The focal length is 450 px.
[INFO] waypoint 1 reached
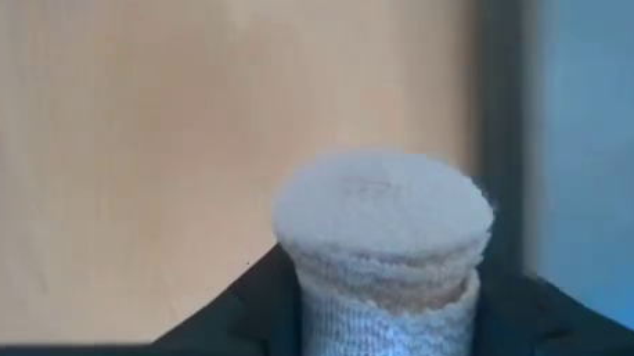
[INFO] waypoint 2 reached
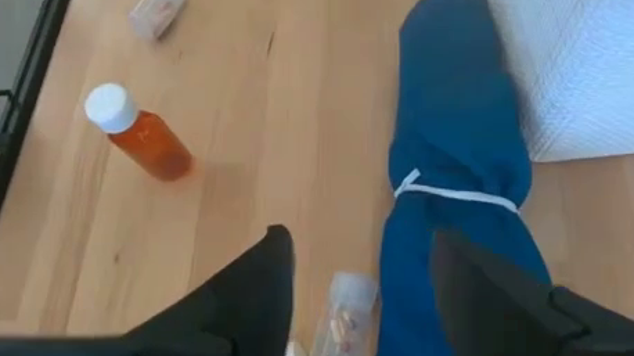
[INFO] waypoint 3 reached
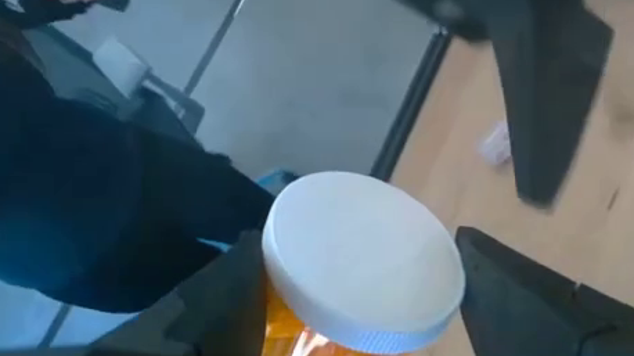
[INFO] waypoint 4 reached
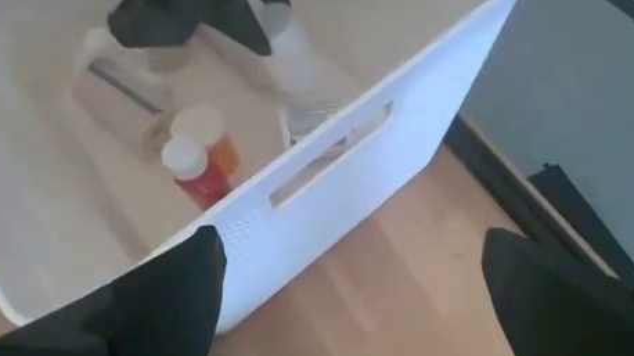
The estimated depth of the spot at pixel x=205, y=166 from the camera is 330 millimeters.
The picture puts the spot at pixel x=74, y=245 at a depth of 269 millimeters.
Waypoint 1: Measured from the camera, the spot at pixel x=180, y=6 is 160 millimeters away.
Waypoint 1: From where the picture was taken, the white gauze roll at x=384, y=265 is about 74 millimeters away.
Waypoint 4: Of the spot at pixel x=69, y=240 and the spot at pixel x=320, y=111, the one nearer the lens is the spot at pixel x=69, y=240.
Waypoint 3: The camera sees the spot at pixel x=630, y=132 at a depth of 457 millimeters.
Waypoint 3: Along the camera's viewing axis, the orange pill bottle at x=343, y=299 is 83 millimeters out.
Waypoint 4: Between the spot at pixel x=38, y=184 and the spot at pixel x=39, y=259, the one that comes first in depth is the spot at pixel x=39, y=259.
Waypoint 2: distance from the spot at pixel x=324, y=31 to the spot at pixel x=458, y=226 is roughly 240 millimeters
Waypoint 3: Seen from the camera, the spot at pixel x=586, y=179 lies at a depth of 459 millimeters.
